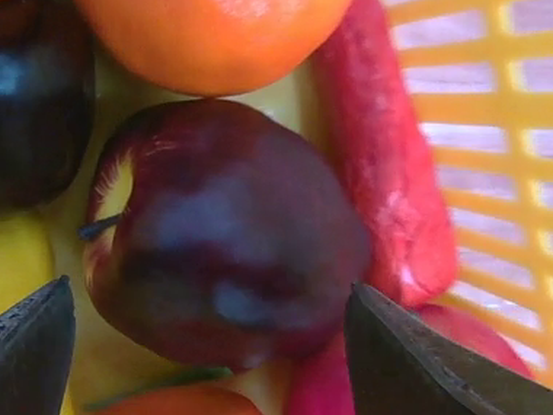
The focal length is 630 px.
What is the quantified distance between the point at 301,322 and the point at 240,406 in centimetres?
4.3

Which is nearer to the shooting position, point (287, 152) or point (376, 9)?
point (287, 152)

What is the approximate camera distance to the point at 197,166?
151 millimetres

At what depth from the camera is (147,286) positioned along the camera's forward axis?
14.8 cm

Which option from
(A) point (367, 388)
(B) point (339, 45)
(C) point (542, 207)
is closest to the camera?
(A) point (367, 388)

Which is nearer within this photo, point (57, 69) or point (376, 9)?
point (57, 69)

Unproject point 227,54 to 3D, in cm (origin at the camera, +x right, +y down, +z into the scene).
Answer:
(-1.2, -3.5, 14.4)

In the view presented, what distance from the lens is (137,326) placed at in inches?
6.16

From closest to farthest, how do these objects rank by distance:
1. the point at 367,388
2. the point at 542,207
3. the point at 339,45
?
the point at 367,388 → the point at 542,207 → the point at 339,45

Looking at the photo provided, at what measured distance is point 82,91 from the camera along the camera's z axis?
154 millimetres

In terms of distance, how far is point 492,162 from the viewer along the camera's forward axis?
0.620 ft

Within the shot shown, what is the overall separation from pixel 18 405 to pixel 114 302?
56 millimetres

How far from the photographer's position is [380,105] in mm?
200

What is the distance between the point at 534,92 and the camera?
16.7cm

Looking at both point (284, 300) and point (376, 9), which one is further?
point (376, 9)

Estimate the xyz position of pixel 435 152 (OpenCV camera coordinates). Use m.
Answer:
(0.051, -0.018, 0.209)

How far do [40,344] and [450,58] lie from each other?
13.8cm

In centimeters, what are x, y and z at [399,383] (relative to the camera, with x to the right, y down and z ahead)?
(2.1, 3.0, 10.9)

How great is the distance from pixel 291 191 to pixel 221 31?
43 mm

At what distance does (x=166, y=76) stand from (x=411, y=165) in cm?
8.6

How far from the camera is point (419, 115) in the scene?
209mm

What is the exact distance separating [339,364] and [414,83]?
0.09m

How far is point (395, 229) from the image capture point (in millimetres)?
200
